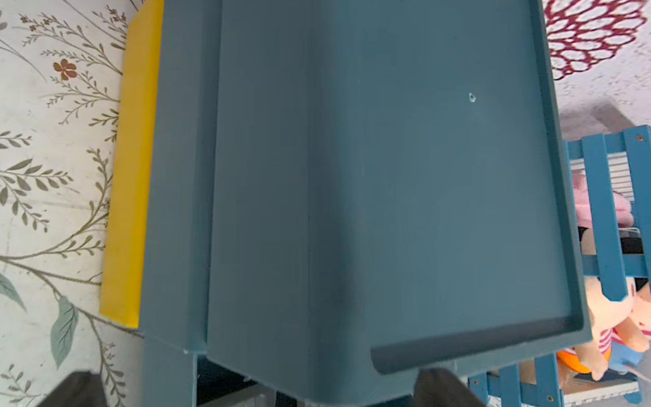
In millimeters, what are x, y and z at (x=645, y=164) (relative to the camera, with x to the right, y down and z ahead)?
(334, -43, 487)

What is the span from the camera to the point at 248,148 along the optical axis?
15.5 cm

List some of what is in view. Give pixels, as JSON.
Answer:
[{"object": "yellow block", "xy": [133, 162]}]

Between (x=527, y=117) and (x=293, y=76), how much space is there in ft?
0.493

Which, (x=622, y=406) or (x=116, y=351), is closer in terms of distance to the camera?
(x=116, y=351)

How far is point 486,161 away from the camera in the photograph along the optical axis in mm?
197

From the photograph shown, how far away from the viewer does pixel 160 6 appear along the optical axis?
235 mm

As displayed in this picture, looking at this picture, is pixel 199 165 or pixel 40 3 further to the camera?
pixel 40 3

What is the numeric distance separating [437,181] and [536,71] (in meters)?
0.128

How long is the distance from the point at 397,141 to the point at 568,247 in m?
0.136

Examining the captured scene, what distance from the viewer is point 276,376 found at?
5.05 inches

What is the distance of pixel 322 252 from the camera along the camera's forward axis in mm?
122

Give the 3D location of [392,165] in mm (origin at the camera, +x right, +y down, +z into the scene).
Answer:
(22, -13, 151)

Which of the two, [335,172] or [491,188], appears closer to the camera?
[335,172]

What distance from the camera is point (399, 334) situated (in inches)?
5.56

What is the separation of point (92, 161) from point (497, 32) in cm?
26.5

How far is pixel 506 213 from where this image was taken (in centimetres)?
20.3

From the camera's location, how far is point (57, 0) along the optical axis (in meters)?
0.262
